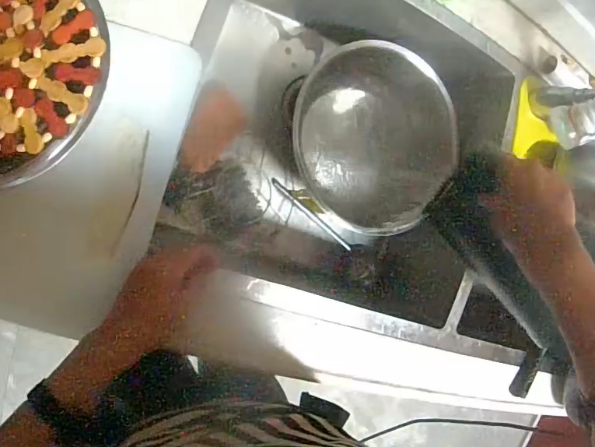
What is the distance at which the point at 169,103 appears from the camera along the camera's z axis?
1.487 feet

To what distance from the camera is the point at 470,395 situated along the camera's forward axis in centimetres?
64.4

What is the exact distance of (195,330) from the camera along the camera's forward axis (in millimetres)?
454

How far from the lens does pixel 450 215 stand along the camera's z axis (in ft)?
1.688

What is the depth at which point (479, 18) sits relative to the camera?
576 mm

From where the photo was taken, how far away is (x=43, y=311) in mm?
406

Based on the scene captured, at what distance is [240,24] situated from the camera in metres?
0.640

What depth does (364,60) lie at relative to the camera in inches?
26.52

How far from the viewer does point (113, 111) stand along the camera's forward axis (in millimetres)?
444
